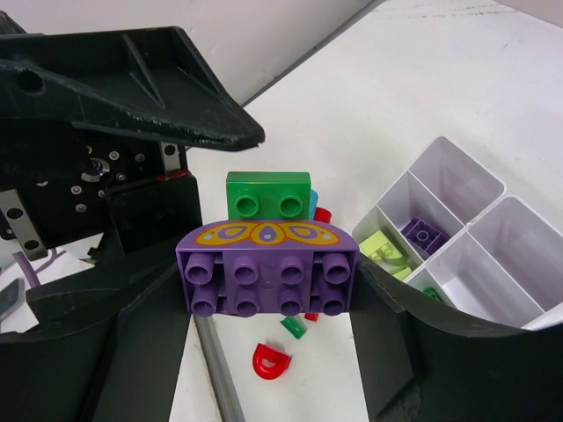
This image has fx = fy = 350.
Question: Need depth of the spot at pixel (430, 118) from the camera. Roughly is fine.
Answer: Measured from the camera, the spot at pixel (430, 118) is 54 centimetres away.

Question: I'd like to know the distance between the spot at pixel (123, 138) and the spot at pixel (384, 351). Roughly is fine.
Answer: Straight-line distance, the spot at pixel (123, 138) to the spot at pixel (384, 351): 16 centimetres.

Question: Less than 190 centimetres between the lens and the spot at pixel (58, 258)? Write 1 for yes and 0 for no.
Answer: 1

